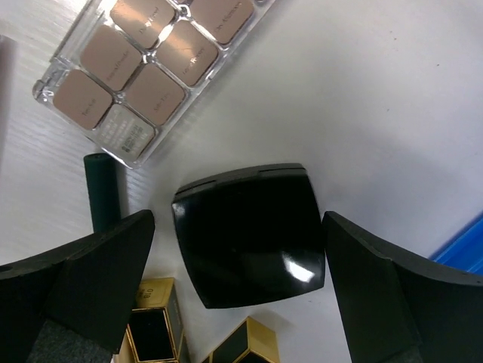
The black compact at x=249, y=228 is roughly 6.5 cm across.
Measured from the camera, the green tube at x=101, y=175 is 13.3 cm away.
